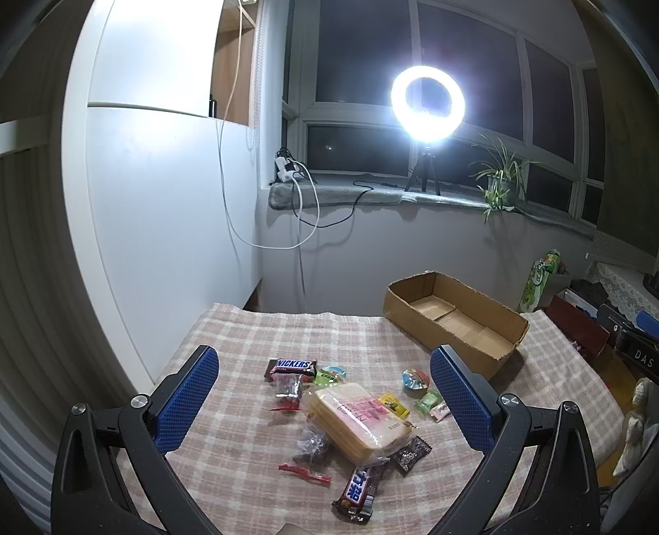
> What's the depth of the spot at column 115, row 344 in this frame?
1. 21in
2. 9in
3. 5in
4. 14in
2
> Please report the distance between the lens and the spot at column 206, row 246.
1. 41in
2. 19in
2
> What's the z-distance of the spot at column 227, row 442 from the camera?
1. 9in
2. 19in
1
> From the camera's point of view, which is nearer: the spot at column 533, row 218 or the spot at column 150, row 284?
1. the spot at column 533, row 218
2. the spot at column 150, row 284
2
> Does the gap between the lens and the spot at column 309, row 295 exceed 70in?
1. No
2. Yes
1
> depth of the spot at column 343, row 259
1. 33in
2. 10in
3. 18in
1
